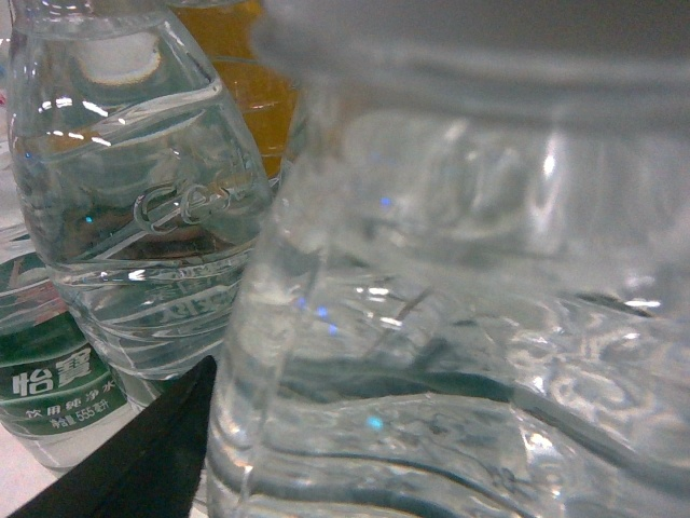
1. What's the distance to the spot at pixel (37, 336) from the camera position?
13.2 centimeters
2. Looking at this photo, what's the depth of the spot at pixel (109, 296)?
10.4 centimeters
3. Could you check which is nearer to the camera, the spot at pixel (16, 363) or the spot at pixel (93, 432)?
the spot at pixel (16, 363)
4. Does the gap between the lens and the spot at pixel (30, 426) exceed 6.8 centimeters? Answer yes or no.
yes
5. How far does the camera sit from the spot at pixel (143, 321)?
10.7 centimeters
